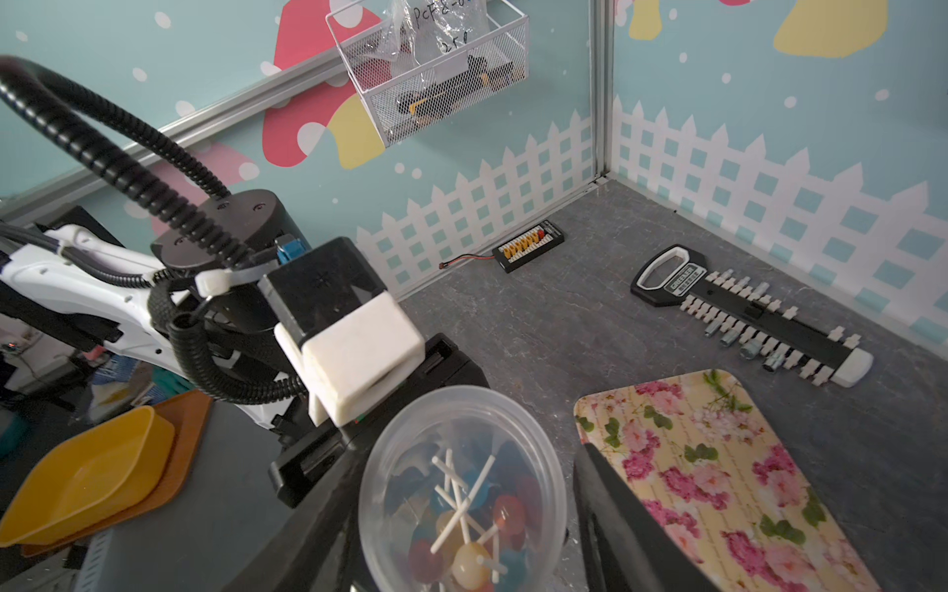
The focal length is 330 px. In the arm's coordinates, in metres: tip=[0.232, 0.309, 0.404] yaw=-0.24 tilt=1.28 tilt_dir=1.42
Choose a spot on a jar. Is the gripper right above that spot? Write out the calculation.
Jar: at (461, 487)
Going straight down, the gripper lands at: (472, 481)
Gap right in the picture ~ -0.004 m
Gap up in the picture ~ -0.001 m
Picture right, in the arm's axes = (cos(yaw), sin(yaw)) = (cos(-0.24), sin(-0.24)) = (0.971, -0.238)
Picture up, in the arm's axes = (-sin(yaw), cos(yaw)) = (0.238, 0.971)
Move = gap right * picture right + gap up * picture up = -0.004 * (0.971, -0.238) + (-0.001) * (0.238, 0.971) = (-0.004, 0.000) m
Target = tip + move = (0.232, 0.309) + (-0.004, 0.000) = (0.228, 0.309) m
Distance to move = sqrt((-0.004)**2 + 0.000**2) = 0.004 m
Lined up (within 0.02 m)? 0.004 < 0.02, so yes
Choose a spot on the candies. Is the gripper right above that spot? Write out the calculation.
Candies: at (466, 527)
Going straight down, the gripper lands at: (472, 481)
Gap right in the picture ~ -0.003 m
Gap up in the picture ~ -0.010 m
Picture right, in the arm's axes = (cos(yaw), sin(yaw)) = (cos(-0.24), sin(-0.24)) = (0.971, -0.238)
Picture up, in the arm's axes = (-sin(yaw), cos(yaw)) = (0.238, 0.971)
Move = gap right * picture right + gap up * picture up = -0.003 * (0.971, -0.238) + (-0.010) * (0.238, 0.971) = (-0.005, -0.009) m
Target = tip + move = (0.232, 0.309) + (-0.005, -0.009) = (0.227, 0.300) m
Distance to move = sqrt((-0.005)**2 + (-0.009)**2) = 0.010 m
Lined up (within 0.02 m)? 0.010 < 0.02, so yes
